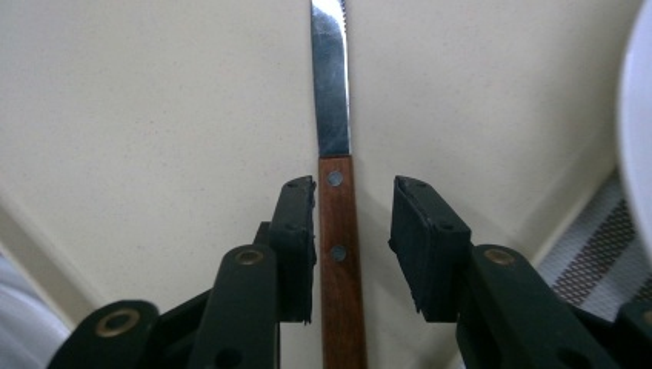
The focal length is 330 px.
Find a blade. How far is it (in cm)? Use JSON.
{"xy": [329, 73], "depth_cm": 14.2}
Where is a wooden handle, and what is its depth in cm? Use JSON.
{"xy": [343, 315], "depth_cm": 11.1}
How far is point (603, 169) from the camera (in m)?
0.114
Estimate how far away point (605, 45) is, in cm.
12.9
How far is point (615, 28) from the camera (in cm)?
13.0
